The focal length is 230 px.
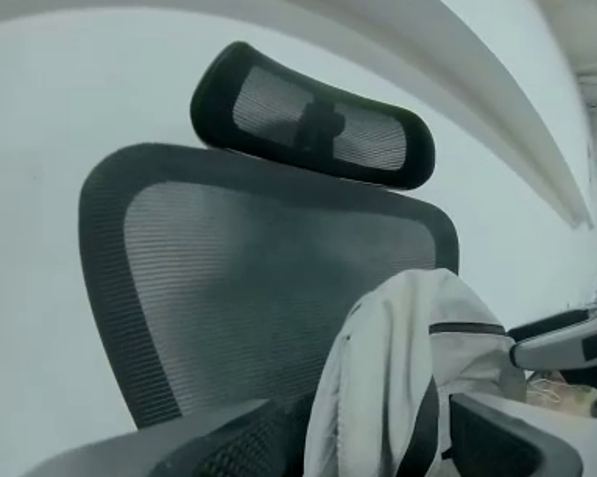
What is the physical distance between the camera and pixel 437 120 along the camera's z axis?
1.719 ft

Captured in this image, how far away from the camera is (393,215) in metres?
0.35

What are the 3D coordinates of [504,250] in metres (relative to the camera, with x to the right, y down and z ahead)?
(0.708, 0.011, 0.623)

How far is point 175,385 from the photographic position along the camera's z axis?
20.4cm

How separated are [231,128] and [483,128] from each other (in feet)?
2.58

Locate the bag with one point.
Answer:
[390,466]

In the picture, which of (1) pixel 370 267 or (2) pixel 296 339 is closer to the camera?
(2) pixel 296 339

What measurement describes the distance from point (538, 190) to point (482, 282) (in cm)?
78.6

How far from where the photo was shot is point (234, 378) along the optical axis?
0.742 ft

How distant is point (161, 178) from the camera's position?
234mm

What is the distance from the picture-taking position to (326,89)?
0.35 m

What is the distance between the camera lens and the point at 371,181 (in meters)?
0.35

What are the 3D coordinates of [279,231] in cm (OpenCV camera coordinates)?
(-2.2, -0.8, 28.6)

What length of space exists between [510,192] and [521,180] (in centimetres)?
16.4

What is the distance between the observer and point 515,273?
652 millimetres

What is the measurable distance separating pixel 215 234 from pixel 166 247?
51mm

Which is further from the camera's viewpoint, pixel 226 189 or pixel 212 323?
pixel 226 189

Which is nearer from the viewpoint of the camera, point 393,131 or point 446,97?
point 393,131
